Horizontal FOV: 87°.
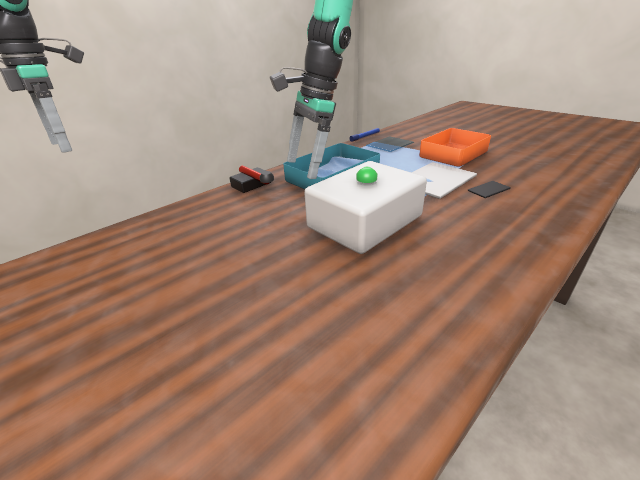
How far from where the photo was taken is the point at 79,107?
1.85 meters

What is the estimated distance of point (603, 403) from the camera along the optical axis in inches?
44.26

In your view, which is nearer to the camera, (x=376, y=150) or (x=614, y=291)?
(x=376, y=150)

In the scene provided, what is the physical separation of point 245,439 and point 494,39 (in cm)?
283.9

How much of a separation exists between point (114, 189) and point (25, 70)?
68.65 inches

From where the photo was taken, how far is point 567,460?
0.99 metres

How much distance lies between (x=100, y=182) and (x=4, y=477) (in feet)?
6.92

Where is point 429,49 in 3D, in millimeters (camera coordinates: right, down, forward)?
(867, -1509, 2657)

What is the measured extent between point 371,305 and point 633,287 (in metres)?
1.77

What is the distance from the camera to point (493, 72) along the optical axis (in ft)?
7.88

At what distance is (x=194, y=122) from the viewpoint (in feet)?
7.61

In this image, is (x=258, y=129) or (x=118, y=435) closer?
(x=118, y=435)

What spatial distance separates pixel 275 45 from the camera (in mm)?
2525

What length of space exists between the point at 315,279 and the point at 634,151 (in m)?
1.05

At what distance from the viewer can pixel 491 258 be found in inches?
22.61

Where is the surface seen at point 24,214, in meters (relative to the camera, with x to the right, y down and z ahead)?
(-1.639, -0.141, 1.861)

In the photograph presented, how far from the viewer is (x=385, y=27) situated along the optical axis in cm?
284.5

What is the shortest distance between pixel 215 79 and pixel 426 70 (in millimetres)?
1672

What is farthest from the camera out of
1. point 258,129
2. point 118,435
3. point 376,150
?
point 258,129

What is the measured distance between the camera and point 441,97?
2744 mm

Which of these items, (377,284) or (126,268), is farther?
(126,268)

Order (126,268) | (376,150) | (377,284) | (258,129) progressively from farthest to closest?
(258,129), (376,150), (126,268), (377,284)

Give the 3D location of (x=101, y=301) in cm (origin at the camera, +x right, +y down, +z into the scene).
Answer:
(-34.1, 9.6, 52.4)
